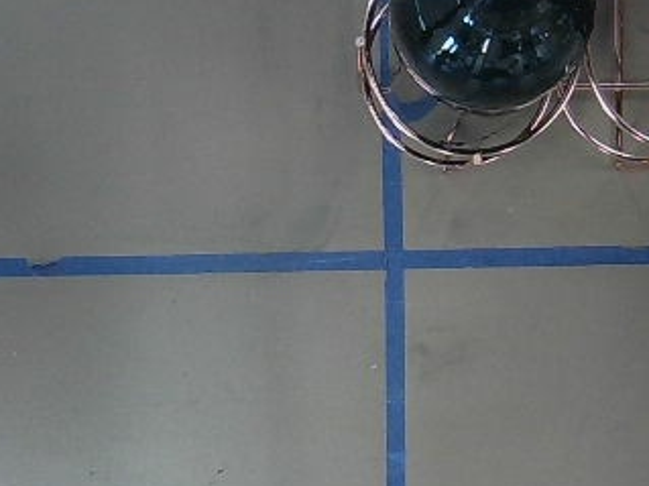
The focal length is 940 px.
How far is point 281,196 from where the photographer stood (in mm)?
488

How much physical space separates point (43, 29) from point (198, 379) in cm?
19.5

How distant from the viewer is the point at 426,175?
0.48 meters

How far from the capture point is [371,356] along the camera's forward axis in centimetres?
48.7

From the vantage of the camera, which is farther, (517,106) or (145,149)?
(145,149)

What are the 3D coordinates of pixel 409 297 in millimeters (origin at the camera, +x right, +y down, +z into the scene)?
(44, 29, 485)

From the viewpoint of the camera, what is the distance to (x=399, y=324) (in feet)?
1.59

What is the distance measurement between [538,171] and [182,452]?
0.24 m

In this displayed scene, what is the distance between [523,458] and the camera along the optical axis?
0.48m

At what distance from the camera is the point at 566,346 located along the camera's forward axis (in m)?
0.48

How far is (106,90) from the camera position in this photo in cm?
49.2

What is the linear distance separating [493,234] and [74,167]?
0.22 meters

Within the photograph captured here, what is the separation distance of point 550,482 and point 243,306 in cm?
18.6

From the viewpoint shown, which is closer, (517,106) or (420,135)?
(517,106)

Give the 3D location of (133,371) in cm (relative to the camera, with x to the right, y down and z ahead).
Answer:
(-10.0, 6.7, 49.4)

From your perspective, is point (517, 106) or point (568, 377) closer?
point (517, 106)

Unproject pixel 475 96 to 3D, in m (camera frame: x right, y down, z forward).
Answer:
(0.052, -0.051, 0.327)

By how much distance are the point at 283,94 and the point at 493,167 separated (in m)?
0.11

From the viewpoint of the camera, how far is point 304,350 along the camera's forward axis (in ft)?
1.60

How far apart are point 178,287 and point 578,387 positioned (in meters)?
0.21

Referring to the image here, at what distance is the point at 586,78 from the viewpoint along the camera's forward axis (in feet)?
1.57
